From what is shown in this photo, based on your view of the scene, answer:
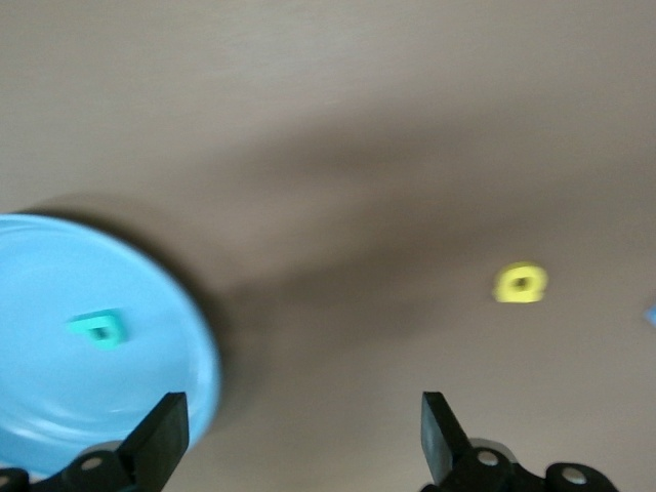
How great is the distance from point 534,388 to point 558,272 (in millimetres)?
92

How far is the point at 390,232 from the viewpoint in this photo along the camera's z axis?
24.0 cm

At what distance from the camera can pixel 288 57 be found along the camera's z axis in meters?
0.206

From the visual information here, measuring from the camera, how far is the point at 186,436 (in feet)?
0.488

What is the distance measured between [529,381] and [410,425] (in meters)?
0.091

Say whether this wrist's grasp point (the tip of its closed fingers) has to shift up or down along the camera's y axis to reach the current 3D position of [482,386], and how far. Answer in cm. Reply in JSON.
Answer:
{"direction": "down", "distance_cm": 3.6}

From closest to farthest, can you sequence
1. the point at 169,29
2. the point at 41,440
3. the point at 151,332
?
the point at 169,29, the point at 151,332, the point at 41,440

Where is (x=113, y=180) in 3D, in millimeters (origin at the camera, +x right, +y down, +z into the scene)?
(-126, -40, 228)

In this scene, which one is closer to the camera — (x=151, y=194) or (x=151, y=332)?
(x=151, y=194)

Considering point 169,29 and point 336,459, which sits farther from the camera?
point 336,459

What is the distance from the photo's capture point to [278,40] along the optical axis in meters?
0.203

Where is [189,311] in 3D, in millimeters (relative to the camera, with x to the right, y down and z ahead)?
(-84, 36, 235)

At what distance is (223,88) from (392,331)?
0.590 feet

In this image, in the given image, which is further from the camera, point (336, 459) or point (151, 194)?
point (336, 459)

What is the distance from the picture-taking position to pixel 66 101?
0.212 meters

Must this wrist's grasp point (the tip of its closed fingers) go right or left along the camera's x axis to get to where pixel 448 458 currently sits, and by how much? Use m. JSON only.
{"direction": "right", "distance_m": 0.044}

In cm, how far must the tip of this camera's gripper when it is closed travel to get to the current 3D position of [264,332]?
10.6

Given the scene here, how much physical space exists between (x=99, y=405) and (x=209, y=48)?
246 millimetres

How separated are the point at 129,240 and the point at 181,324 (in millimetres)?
60

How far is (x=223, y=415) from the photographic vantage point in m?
0.290

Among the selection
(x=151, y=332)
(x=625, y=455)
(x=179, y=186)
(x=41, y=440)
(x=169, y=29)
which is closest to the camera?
(x=169, y=29)

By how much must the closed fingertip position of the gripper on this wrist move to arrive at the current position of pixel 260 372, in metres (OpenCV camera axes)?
(-0.039, 0.023, 0.112)

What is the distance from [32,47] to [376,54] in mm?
177

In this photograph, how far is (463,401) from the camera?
0.944ft

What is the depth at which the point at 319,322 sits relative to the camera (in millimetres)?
263

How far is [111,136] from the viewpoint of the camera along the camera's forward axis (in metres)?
0.219

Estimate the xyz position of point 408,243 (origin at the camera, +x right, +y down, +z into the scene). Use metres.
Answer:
(0.047, -0.004, 0.243)
